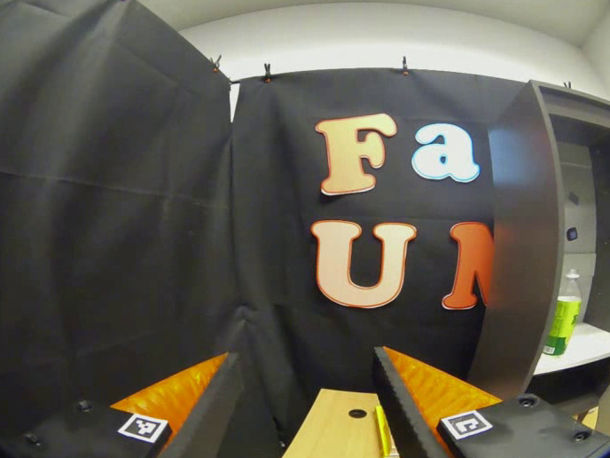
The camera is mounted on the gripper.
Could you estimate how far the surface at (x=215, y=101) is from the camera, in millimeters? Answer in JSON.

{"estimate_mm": 912}

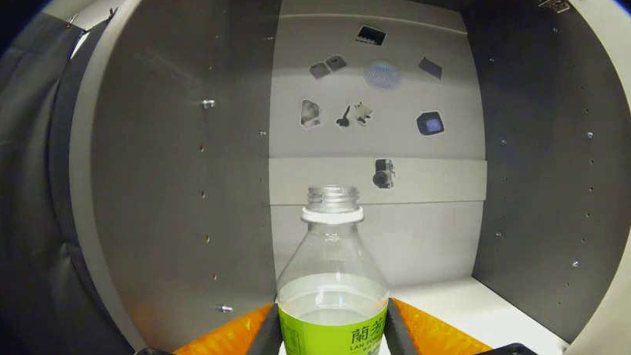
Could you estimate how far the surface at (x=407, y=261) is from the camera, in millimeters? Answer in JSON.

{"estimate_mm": 365}

